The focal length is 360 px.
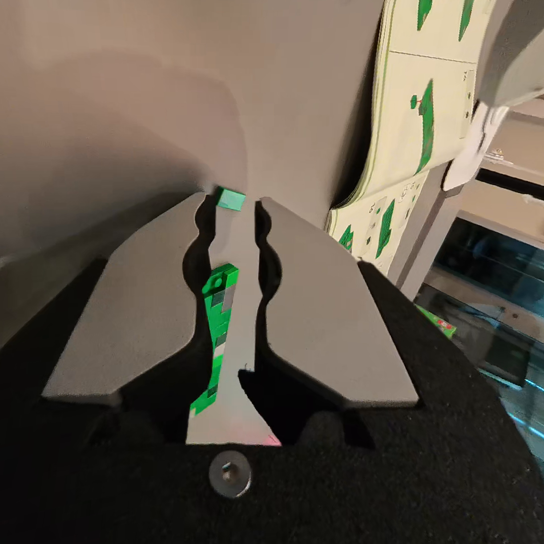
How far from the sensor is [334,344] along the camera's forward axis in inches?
3.01

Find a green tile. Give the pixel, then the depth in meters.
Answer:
(230,198), 0.146 meters

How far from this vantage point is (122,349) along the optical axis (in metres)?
0.070

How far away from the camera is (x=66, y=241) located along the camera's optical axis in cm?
10.2

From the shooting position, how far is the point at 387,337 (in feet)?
0.260

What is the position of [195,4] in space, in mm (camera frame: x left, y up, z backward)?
(23, 79, -94)

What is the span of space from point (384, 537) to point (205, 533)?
2.2 cm

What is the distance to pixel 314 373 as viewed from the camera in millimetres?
71

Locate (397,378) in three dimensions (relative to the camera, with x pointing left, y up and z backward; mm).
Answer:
(-22, -19, -72)

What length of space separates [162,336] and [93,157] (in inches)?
2.29

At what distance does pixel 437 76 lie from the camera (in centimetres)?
24.1

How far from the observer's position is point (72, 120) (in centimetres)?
8.5

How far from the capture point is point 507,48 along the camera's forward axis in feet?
0.298

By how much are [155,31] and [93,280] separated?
70mm
